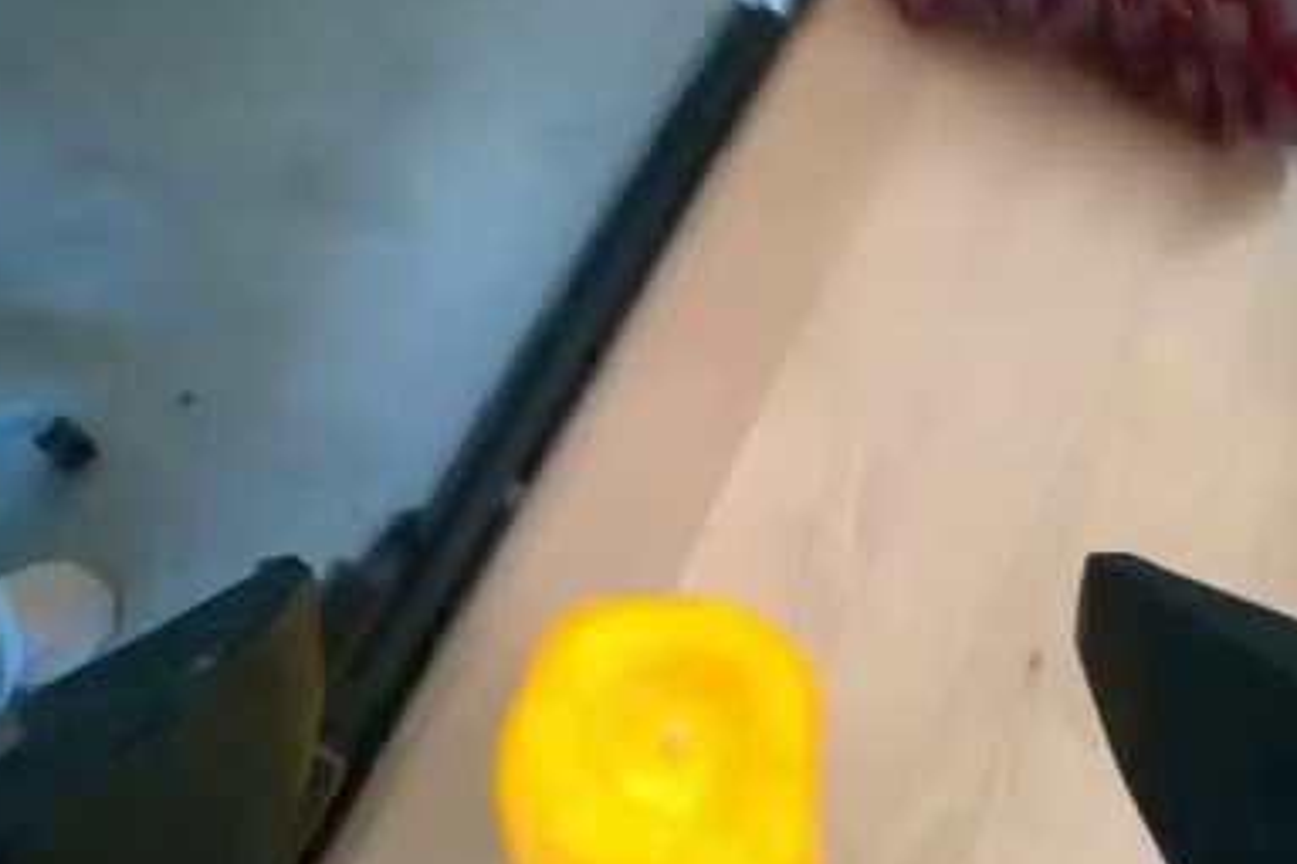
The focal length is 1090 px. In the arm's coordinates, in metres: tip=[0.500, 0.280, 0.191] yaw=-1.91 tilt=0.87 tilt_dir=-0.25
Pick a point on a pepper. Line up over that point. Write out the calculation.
Pepper: at (665, 767)
Going straight down, the gripper lands at: (700, 823)
Gap right in the image: about -0.006 m
Gap up in the image: about 0.011 m
Image right, in the arm's axes = (cos(yaw), sin(yaw)) = (cos(-1.91), sin(-1.91)) = (-0.333, -0.943)
Image up, in the arm's axes = (-sin(yaw), cos(yaw)) = (0.943, -0.333)
Move = gap right * image right + gap up * image up = -0.006 * (-0.333, -0.943) + 0.011 * (0.943, -0.333) = (0.012, 0.002) m
Target = tip + move = (0.500, 0.280) + (0.012, 0.002) = (0.512, 0.282) m
Distance to move = sqrt(0.012^2 + 0.002^2) = 0.012 m
Lined up to begin with (within 0.02 m)? 0.012 < 0.02, so yes
